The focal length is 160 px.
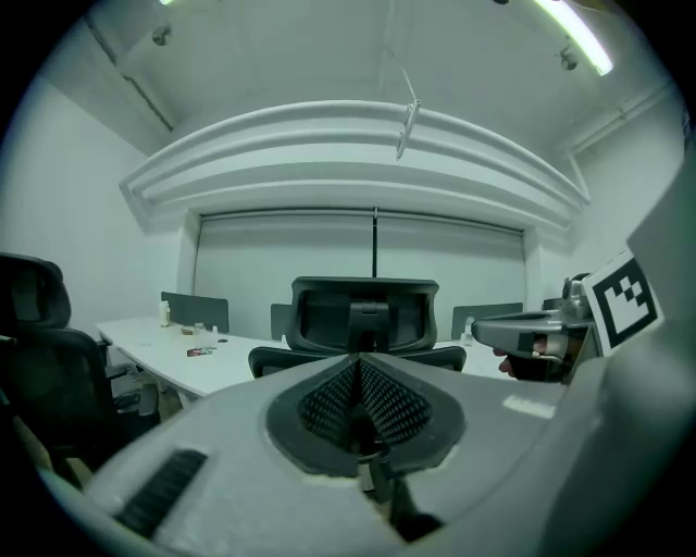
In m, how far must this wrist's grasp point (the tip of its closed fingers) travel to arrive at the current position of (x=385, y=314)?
0.129

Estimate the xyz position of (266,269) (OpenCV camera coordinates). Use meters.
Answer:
(-0.678, -0.059, 1.243)

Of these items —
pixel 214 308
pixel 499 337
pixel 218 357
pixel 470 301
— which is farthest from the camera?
pixel 470 301

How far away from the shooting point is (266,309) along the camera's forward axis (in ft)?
4.027

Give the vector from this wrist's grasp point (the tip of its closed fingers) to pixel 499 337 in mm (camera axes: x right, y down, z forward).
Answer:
(148, 11, 21)

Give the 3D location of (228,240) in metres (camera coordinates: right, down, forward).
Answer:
(-1.078, -0.315, 1.242)

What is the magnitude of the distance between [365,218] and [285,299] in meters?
0.922

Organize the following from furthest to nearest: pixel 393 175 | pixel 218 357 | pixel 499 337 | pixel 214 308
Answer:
pixel 393 175, pixel 214 308, pixel 218 357, pixel 499 337

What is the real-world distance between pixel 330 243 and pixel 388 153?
80.4cm

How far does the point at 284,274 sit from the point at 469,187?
1673 mm

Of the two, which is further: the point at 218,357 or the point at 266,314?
the point at 266,314

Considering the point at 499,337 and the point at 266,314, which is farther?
the point at 266,314

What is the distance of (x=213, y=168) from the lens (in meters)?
0.961

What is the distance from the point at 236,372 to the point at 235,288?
0.902 m

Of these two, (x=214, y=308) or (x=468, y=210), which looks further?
(x=468, y=210)

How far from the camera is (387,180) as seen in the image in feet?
3.711

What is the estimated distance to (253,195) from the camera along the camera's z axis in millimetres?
1094

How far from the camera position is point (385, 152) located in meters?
1.006

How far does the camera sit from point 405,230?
130.1 cm

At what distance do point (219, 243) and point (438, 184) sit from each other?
1939mm

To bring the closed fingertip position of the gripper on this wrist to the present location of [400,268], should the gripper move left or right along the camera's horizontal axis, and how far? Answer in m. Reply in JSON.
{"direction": "right", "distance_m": 0.392}

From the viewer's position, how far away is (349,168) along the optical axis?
104.3 centimetres

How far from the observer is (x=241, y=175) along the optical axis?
1.023 m

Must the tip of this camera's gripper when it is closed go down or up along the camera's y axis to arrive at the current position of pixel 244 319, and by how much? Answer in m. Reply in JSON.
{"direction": "down", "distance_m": 0.306}

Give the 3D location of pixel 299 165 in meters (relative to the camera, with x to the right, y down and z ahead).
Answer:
(-0.363, -0.785, 1.008)

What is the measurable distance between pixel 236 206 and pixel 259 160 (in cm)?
44.0

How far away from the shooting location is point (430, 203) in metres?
1.158
